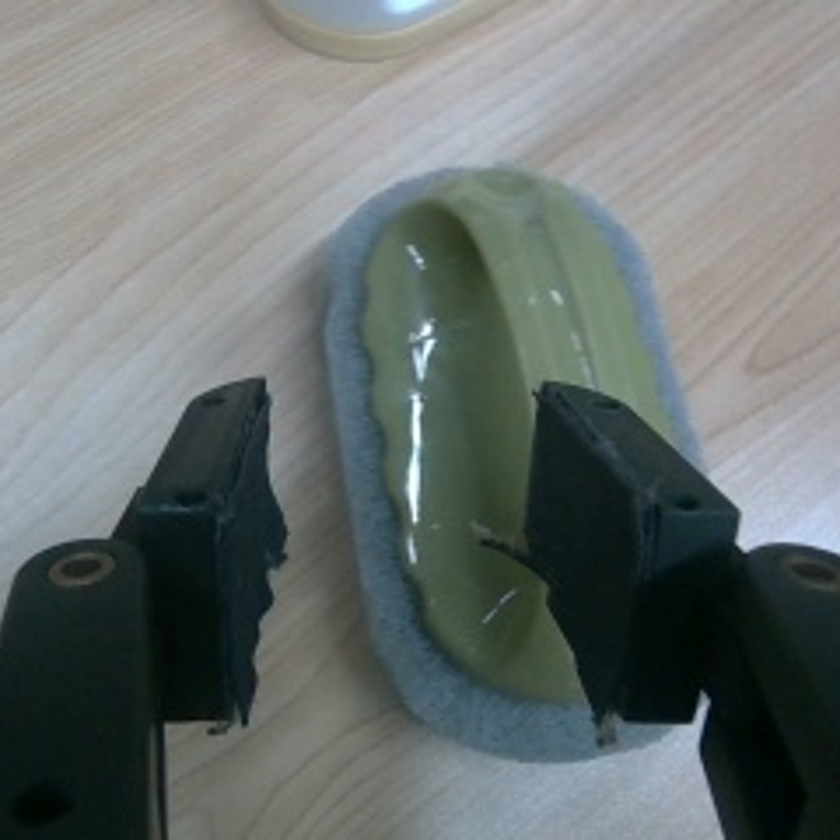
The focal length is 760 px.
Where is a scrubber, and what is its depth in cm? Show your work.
Position in the image: (470, 330)
Endpoints: (477, 174), (564, 759)
Apparent size = sqrt((564 - 477)**2 + (759 - 174)**2) = 591 px
Actual size ~ 12.2 cm
Depth = focal length * actual size / apparent size = 760 * 12.2 / 591 = 15.7 cm
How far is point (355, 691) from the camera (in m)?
0.175
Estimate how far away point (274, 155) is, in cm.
21.5
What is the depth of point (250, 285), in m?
0.204
